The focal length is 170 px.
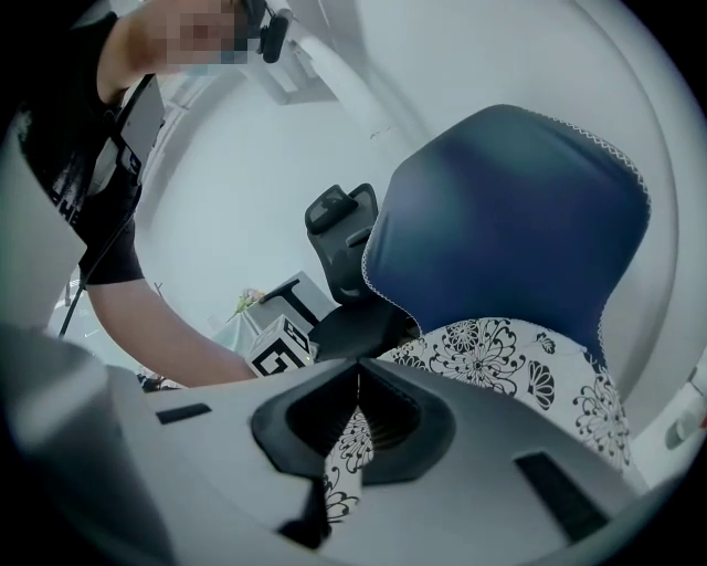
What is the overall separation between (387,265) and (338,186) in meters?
0.671

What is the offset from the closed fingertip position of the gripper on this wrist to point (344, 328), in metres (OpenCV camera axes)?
(-0.044, 0.145, 0.557)

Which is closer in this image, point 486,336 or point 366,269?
point 486,336

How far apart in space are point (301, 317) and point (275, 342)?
2.355 ft

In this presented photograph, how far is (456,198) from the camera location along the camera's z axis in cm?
23.0

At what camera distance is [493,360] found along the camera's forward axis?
8.57 inches

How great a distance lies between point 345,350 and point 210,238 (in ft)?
5.730

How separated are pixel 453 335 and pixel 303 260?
1134 mm

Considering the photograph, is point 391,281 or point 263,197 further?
point 263,197

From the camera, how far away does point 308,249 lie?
1187 millimetres

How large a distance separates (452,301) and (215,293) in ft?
6.898

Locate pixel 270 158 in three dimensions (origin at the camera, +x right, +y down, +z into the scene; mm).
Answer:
(-657, -927, 1016)

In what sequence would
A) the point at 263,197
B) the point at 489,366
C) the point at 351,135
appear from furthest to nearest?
the point at 263,197, the point at 351,135, the point at 489,366

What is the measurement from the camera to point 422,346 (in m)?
0.315

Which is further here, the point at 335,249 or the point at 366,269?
the point at 335,249

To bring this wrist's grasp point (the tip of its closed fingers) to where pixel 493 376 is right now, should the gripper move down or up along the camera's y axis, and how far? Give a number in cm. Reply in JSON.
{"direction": "down", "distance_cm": 10.4}

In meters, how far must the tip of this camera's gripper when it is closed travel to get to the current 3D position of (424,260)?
0.257

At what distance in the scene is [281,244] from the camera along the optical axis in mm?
1212

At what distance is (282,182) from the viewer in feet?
3.492

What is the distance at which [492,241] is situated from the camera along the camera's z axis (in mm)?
207

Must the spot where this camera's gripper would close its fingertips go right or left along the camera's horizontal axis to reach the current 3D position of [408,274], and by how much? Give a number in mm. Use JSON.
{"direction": "right", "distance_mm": 113}

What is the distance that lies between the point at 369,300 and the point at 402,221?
0.586 metres

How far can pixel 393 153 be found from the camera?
47.1cm

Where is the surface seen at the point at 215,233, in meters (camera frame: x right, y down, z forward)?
(-1.344, -0.447, 1.285)

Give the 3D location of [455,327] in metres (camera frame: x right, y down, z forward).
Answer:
(0.194, 0.093, 0.293)

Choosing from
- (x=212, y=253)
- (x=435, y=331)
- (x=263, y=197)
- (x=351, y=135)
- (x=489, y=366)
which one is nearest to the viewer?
(x=489, y=366)

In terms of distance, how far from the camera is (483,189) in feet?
0.625
